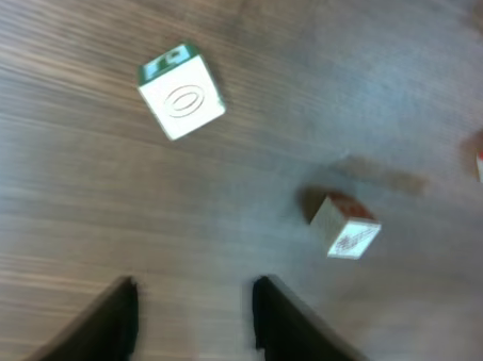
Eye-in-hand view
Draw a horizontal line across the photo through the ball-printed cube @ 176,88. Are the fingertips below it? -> Yes
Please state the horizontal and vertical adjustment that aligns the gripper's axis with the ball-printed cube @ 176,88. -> Left 1.0 cm; up 3.8 cm
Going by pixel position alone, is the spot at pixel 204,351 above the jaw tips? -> No
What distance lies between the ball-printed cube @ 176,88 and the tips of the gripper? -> Approx. 8.9 cm
